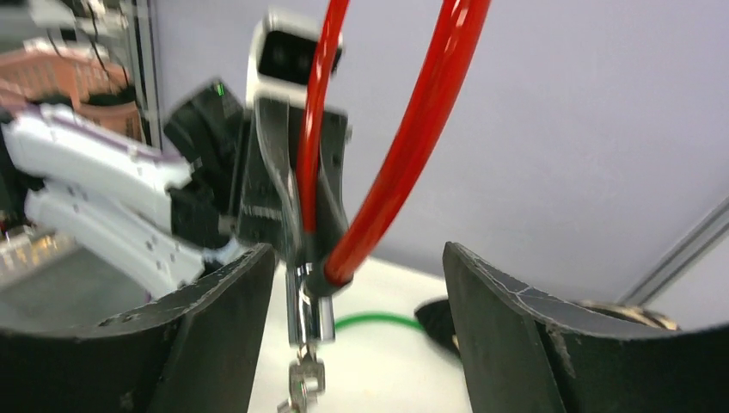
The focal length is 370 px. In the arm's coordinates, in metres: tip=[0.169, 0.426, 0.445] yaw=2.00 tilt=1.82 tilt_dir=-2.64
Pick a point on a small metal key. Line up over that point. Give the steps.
Small metal key: at (301, 383)
Spot straight below the gripper: (350, 273)
Offset right in the picture ≈ -0.008 m
Offset up in the picture ≈ -0.013 m
Picture right, in the arm's axes = (cos(yaw), sin(yaw)) = (cos(2.00), sin(2.00)) = (-0.416, 0.909)
Picture up, in the arm's axes = (-sin(yaw), cos(yaw)) = (-0.909, -0.416)
Move = offset right × picture right + offset up × picture up = -0.008 × (-0.416, 0.909) + (-0.013) × (-0.909, -0.416) = (0.015, -0.002) m
Target = tip + move = (0.169, 0.426) + (0.015, -0.002) = (0.184, 0.424) m
Length of the move = √(0.015² + (-0.002)²) = 0.015 m
Already lined up (within 0.02 m)? 0.015 < 0.02, so yes
